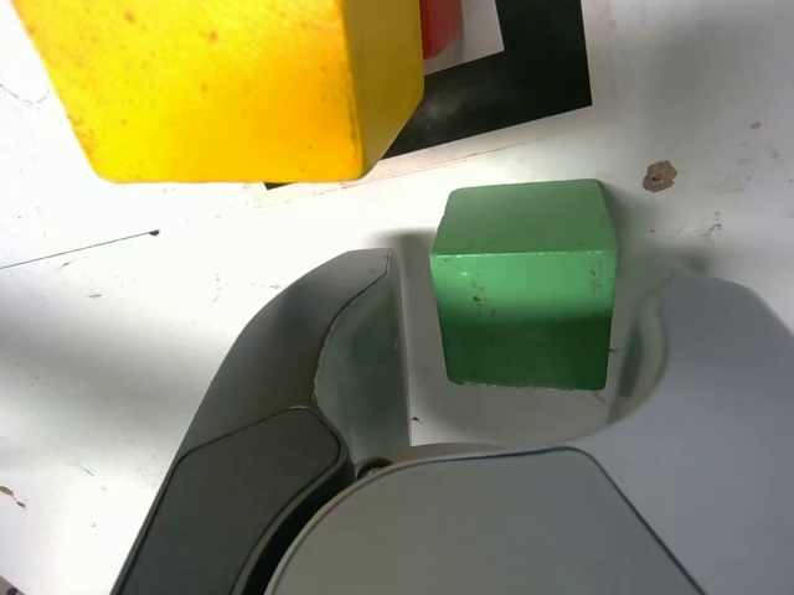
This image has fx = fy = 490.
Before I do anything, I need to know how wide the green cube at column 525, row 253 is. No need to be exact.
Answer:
4 cm.
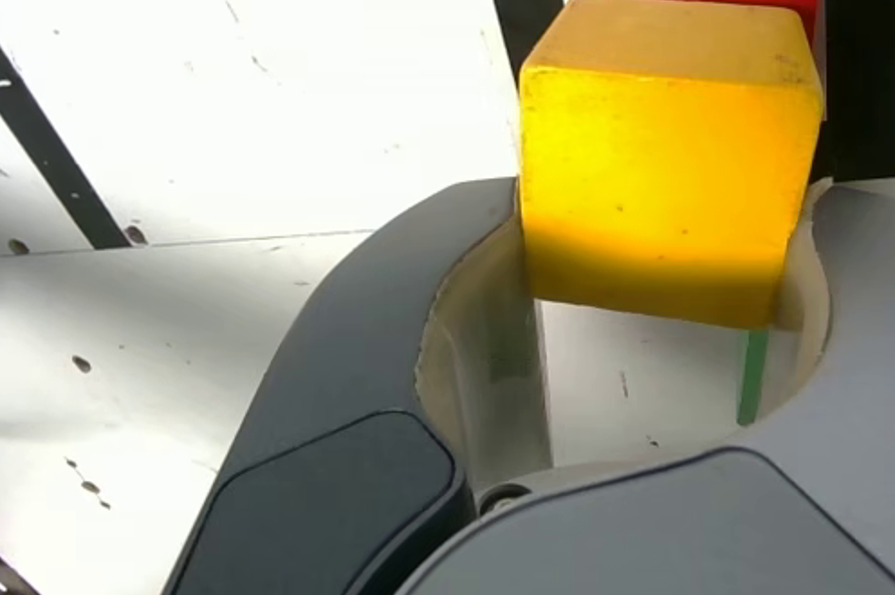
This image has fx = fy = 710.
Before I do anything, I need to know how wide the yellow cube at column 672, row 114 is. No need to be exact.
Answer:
4 cm.
